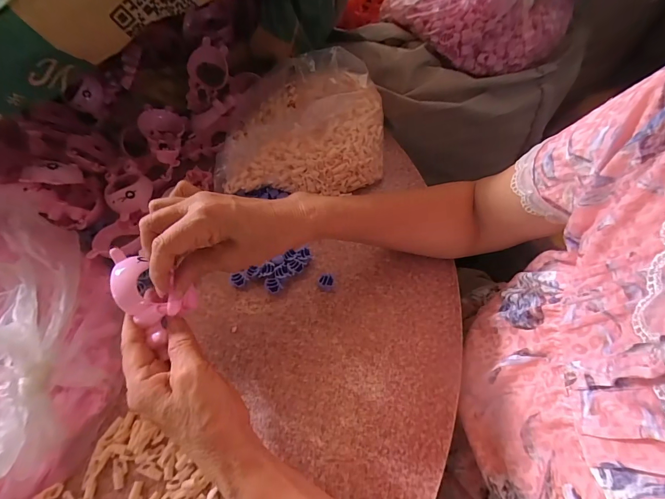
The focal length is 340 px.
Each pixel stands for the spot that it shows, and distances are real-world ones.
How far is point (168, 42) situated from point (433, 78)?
0.489 m

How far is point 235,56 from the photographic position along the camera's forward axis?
23.76 inches

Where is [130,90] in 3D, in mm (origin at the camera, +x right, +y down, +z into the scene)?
(-323, -255, 541)

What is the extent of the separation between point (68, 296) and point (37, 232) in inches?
3.61

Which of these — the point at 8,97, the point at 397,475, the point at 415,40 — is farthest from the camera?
the point at 415,40

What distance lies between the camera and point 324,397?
0.332 meters

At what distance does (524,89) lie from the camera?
0.558 m

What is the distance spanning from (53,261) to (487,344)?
44.7cm

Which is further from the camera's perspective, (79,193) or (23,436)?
(79,193)

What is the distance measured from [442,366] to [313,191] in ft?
0.861

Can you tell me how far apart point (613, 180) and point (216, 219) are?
28.4 centimetres

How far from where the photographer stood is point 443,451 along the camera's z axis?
0.999 feet

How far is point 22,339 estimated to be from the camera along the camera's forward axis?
0.914 feet

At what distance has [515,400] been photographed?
11.86 inches

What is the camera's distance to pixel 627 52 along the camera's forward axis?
3.003 ft

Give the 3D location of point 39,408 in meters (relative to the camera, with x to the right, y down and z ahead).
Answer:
(-0.247, 0.134, 0.285)

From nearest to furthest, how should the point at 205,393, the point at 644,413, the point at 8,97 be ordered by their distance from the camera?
the point at 644,413
the point at 205,393
the point at 8,97

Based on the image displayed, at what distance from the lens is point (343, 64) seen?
473 mm

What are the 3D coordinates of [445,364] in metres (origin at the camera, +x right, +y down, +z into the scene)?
(0.115, 0.116, 0.343)

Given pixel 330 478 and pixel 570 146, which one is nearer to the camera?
pixel 570 146

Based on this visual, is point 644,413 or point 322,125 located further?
point 322,125

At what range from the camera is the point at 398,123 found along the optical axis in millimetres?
562

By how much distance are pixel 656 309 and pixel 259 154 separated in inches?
16.34
